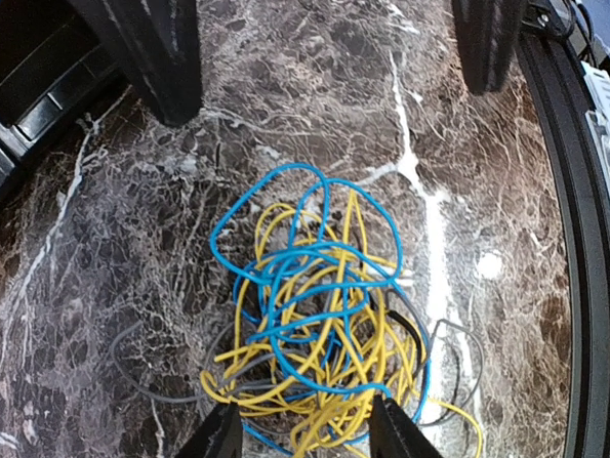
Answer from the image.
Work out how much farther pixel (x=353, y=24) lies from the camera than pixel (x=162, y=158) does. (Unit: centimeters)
4 centimeters

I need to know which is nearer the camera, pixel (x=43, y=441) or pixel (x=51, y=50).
Pixel (x=43, y=441)

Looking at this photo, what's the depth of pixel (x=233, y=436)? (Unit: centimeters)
9 centimeters

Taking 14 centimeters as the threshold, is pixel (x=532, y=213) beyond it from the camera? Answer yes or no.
Yes

